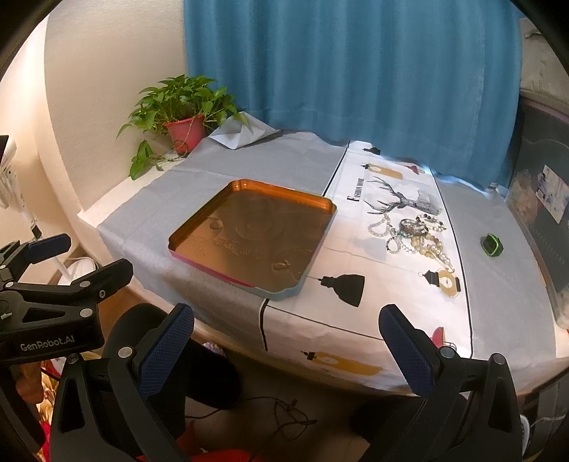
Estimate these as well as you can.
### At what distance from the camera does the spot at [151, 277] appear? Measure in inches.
The distance from the camera to the spot at [151, 277] is 14.7 in.

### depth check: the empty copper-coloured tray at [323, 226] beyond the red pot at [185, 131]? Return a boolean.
false

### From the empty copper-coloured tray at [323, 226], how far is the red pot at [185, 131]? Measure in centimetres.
Measured point to point, the empty copper-coloured tray at [323, 226] and the red pot at [185, 131] are 56.7 cm apart.

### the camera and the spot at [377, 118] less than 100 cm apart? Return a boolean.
true

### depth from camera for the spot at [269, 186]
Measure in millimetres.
The camera sees the spot at [269, 186] at a depth of 489 mm.

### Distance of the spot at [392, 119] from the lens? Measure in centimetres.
The depth of the spot at [392, 119] is 55.8 cm.

